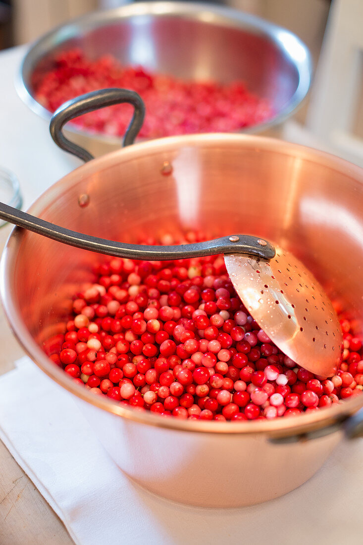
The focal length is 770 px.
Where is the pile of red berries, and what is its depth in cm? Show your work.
Location: (156, 96)
Edge pixels: (32, 81), (271, 116)
Size in the image = √((271 − 32)² + (116 − 81)²) = 242 px
Actual size ≈ 31.8 cm
Distance = focal length × actual size ÷ size in the image = 770 × 31.8 ÷ 242 = 101.2 cm
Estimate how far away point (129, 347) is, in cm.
71.8
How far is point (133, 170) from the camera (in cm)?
72.7
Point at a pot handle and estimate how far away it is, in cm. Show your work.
Location: (89, 107)
Edge pixels: (50, 131), (142, 102)
Size in the image = √((142 − 50)² + (131 − 102)²) = 96 px
Actual size ≈ 8.7 cm
Distance = focal length × actual size ÷ size in the image = 770 × 8.7 ÷ 96 = 69.8 cm
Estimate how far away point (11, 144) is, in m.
0.938
